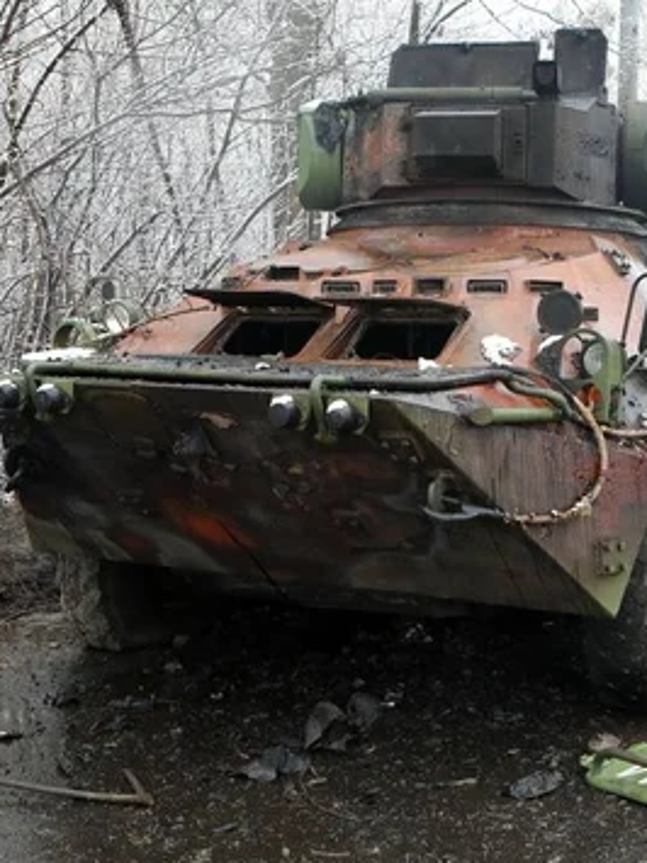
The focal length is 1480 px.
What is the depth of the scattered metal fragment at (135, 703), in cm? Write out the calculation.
Edges: (110, 704), (154, 704)
Physical size: about 18.1 cm
Apparent size = 154 - 110 = 44 px
Depth = focal length * physical size / apparent size = 1480 * 18.1 / 44 = 608.8 cm
